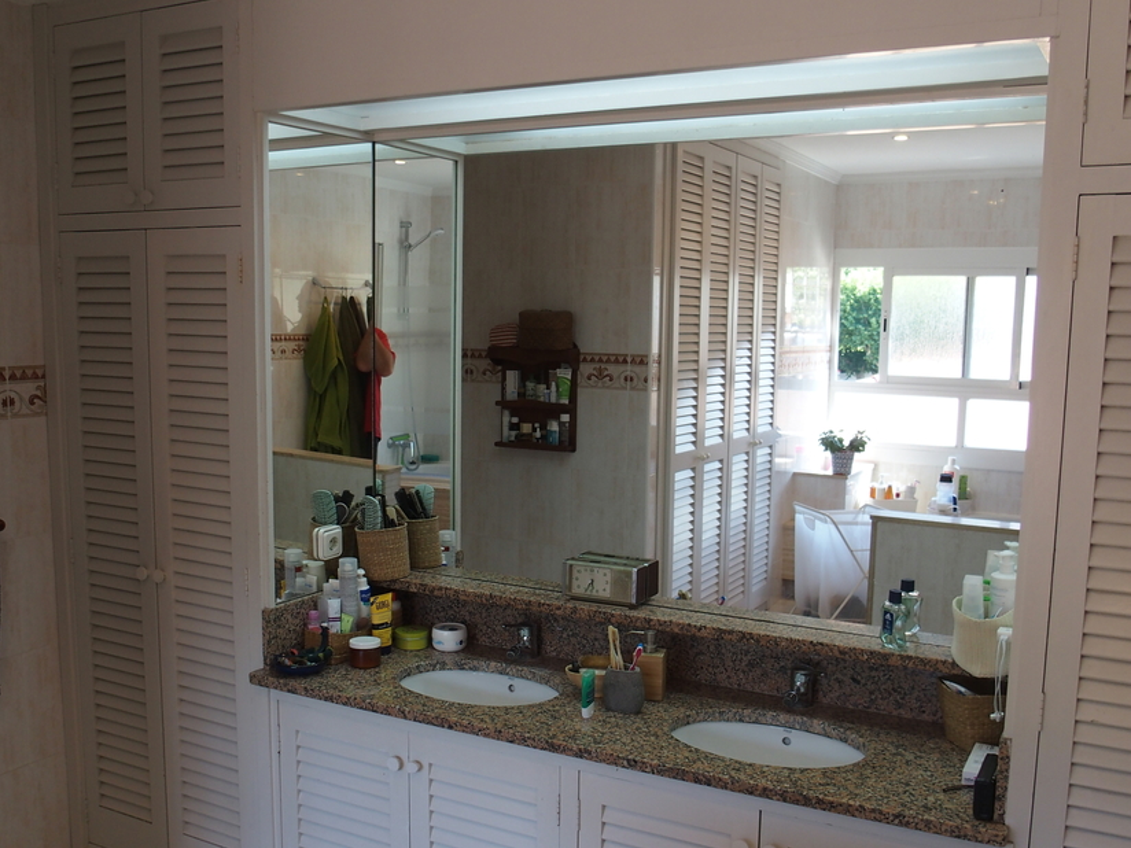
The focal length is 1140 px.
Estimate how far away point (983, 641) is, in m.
2.352
